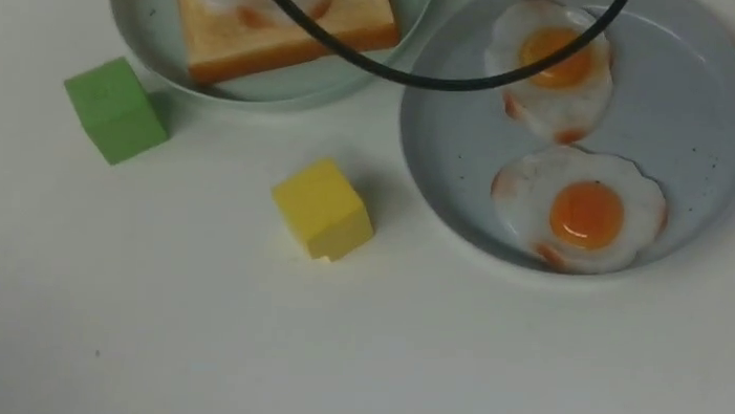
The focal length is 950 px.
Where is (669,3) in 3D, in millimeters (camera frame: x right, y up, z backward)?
(166, 112, -521)

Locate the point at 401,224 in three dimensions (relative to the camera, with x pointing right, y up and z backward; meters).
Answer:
(0.017, -0.009, -0.495)

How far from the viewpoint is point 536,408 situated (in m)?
0.44

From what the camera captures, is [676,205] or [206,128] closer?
[676,205]

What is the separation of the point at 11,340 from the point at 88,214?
75 millimetres

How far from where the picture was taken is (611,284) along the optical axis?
1.523ft

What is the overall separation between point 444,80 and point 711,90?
0.472 ft

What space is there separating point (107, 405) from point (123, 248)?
0.08m

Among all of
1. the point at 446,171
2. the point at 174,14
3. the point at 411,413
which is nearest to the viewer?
the point at 411,413

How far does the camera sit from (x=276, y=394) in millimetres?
461

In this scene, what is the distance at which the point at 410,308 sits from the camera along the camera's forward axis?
0.47 m

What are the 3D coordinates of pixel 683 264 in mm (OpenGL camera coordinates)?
(158, -28, -464)

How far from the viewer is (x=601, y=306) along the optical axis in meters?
0.46

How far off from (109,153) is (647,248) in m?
0.28

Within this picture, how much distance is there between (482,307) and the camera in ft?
1.53

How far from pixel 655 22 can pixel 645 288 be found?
0.519ft

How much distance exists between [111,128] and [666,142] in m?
0.29

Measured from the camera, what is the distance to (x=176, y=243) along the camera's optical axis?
508mm

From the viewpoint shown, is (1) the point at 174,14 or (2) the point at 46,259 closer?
(2) the point at 46,259

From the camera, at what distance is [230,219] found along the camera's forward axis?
510 millimetres

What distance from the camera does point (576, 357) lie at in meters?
0.45

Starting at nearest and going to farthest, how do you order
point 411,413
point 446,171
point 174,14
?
1. point 411,413
2. point 446,171
3. point 174,14

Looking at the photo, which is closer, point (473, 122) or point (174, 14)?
point (473, 122)
